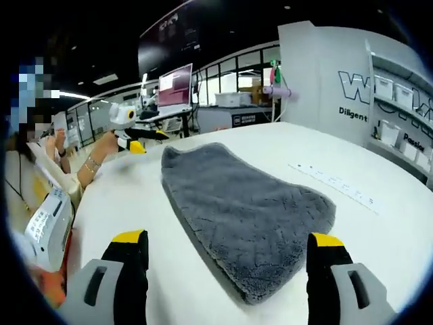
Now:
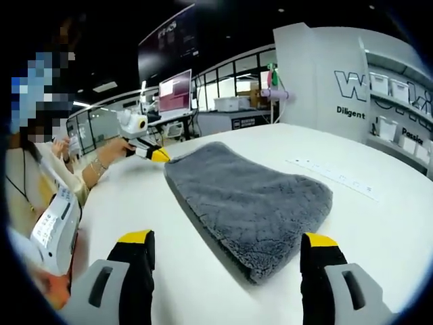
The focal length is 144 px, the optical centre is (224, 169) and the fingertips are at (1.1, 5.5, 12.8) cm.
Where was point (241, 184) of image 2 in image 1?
[241, 194]
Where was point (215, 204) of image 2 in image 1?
[212, 218]
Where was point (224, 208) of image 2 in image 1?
[222, 224]
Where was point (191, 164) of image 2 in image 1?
[188, 167]
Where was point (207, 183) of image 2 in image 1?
[204, 192]
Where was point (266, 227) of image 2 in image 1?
[265, 249]
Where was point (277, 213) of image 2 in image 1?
[278, 232]
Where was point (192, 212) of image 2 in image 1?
[187, 224]
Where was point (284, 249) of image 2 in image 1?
[282, 274]
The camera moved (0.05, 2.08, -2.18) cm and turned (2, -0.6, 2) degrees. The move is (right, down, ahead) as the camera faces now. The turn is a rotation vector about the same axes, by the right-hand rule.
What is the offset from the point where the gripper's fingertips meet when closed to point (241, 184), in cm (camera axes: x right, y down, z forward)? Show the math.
Match in image 1: (241, 194)
Lens distortion: small
Without the rotation = (241, 194) rotated by (-2, 0.6, -2) degrees = (244, 199)
Disparity in y = 199 − 184 = 15 px
Pixels from centre = 199 − 169 = 30 px
Depth = (focal length × move down − pixels from centre × move ahead) ÷ disparity = (144 × 2.08 − 30 × (-2.18)) ÷ 15 = (299.52 − (-65.4)) ÷ 15 = 364.92 ÷ 15 = 24.3 cm
Right of the camera = (x − centre x) × depth ÷ focal length = (241 − 224) × 24.3 ÷ 144 = 2.9 cm
Down from the camera = (y − centre y) × depth ÷ focal length = (184 − 169) × 24.3 ÷ 144 = 2.5 cm
Offset = (right, down, depth) − fingertips = (2.9, 2.5, 24.3) − (1.1, 5.5, 12.8) = (1.8, -3.0, 11.5) cm
Between the fingers? no
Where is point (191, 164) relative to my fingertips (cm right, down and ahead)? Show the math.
Match in image 1: (188, 167)
Lens distortion: small
Without the rotation = (188, 167) rotated by (-2, 0.6, -2) degrees = (190, 173)
Disparity in y = 173 − 164 = 9 px, too small to triangulate
Depth by eye ≈ 33.5 cm
Right of the camera ≈ -7.8 cm
Down from the camera ≈ -1.0 cm
Offset = (right, down, depth) − fingertips = (-7.8, -1.0, 33.5) − (1.1, 5.5, 12.8) = (-8.9, -6.5, 20.7) cm
Between the fingers? no
